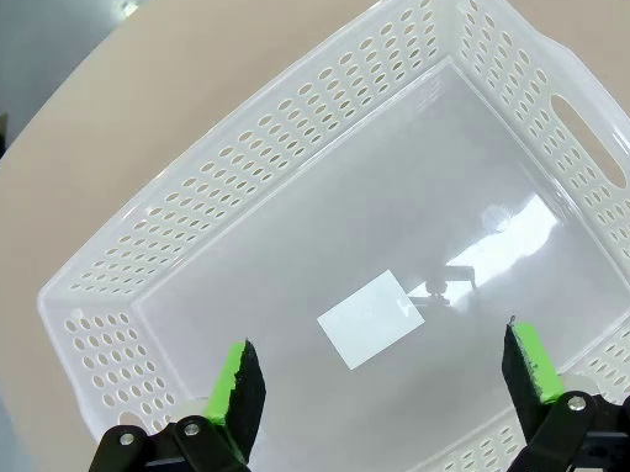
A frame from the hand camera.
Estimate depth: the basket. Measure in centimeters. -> 22.8 centimetres
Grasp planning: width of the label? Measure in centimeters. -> 3.6 centimetres
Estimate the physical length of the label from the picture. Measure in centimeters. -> 5.0 centimetres
